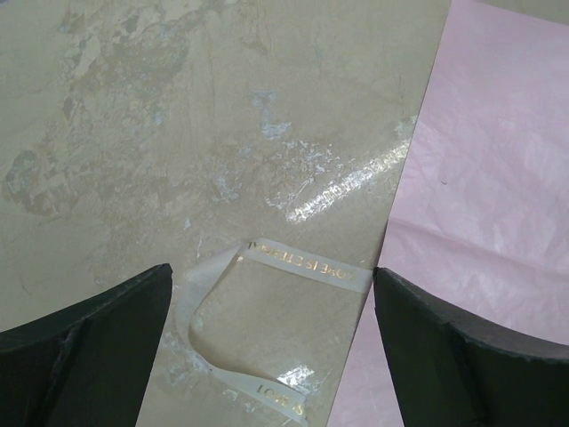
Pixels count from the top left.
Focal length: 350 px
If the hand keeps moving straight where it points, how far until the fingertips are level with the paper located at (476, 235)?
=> 144 mm
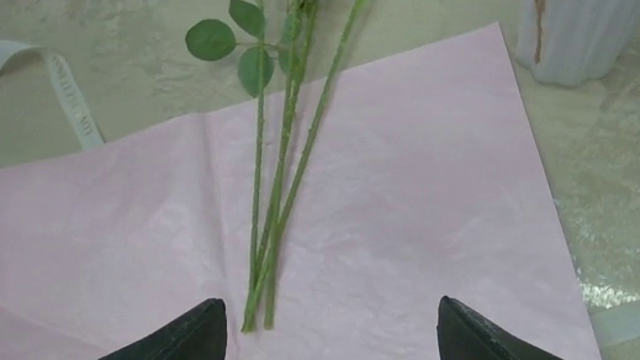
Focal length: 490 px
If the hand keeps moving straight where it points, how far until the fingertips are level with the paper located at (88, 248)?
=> 222 mm
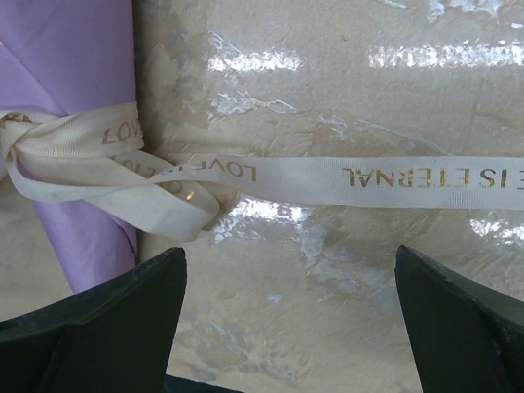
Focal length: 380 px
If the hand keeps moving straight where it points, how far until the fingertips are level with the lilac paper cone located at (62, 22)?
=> 83 mm
